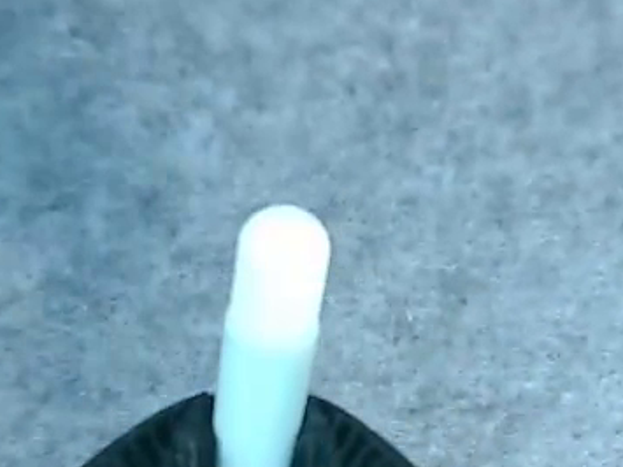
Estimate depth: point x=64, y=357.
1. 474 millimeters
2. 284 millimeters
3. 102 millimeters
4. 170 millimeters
4. 170 millimeters
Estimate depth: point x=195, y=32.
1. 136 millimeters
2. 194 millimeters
1. 136 millimeters
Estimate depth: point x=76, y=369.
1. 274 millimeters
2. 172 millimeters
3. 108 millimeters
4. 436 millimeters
2. 172 millimeters
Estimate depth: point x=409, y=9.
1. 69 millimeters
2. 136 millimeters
2. 136 millimeters
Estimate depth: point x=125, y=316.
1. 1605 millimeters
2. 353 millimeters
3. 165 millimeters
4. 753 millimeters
3. 165 millimeters
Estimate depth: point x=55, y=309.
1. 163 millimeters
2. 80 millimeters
1. 163 millimeters
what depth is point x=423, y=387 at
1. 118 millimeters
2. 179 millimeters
2. 179 millimeters
